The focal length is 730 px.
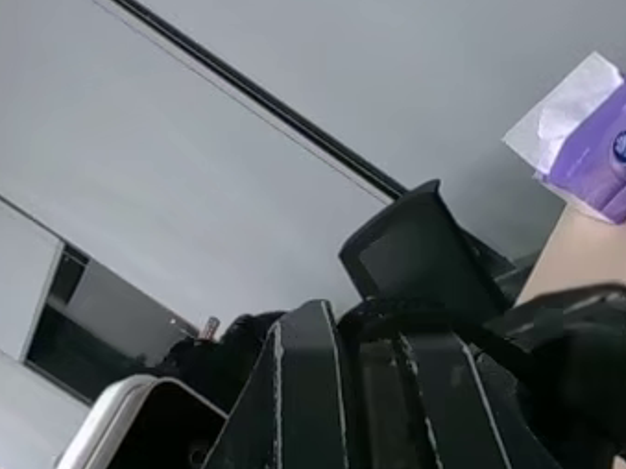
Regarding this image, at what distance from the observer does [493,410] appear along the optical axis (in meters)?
0.072

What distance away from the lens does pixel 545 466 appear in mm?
67

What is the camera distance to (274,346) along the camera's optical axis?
0.279ft

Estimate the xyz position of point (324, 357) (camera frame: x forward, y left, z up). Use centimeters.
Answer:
(8.0, -0.1, -1.3)

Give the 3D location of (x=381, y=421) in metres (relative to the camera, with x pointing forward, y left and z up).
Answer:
(0.073, -0.007, -0.019)

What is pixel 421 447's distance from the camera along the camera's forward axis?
0.068 m

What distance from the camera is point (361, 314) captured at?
0.318 ft

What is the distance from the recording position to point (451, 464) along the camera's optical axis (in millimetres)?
65

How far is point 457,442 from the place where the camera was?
67 millimetres

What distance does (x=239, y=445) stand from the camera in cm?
7.0

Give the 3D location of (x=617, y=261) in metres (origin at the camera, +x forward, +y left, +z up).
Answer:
(0.619, -0.251, -0.022)

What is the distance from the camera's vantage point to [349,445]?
0.222ft
